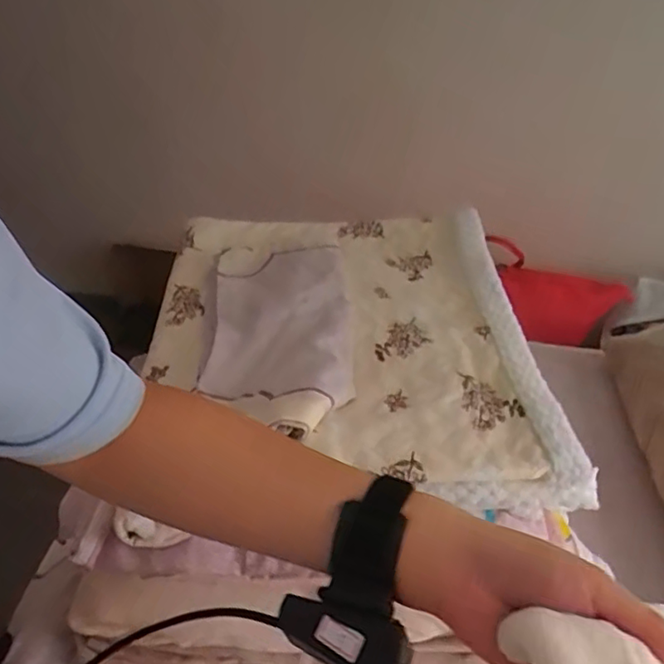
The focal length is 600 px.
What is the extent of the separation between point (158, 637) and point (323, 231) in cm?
56.6

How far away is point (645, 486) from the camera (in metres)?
0.941

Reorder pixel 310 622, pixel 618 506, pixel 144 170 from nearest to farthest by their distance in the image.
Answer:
pixel 310 622 < pixel 618 506 < pixel 144 170

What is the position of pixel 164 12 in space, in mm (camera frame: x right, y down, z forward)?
(-266, -508, 947)

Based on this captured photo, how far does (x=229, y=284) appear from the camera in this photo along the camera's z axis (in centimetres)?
76.1

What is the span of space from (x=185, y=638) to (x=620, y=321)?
4.712 ft

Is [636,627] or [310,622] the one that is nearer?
[636,627]

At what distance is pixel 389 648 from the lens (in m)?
0.300

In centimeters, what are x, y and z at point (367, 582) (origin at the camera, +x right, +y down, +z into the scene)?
(1.9, 13.3, 31.6)

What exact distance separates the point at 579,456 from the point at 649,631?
0.899 feet

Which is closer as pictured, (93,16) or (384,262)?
(384,262)

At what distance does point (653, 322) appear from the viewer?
1.673 metres

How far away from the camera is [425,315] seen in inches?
29.10

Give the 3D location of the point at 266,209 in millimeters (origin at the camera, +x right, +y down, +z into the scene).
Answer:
(-129, -240, 1165)

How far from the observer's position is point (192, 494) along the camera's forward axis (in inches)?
13.58

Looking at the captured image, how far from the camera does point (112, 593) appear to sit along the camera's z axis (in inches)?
24.00

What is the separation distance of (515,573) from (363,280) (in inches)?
21.31

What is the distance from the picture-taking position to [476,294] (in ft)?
2.449

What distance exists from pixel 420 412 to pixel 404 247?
345 mm

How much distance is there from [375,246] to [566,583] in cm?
62.7

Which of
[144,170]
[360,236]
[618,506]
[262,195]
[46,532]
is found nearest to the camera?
[360,236]

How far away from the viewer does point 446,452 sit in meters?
0.532

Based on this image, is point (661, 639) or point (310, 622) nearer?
point (661, 639)
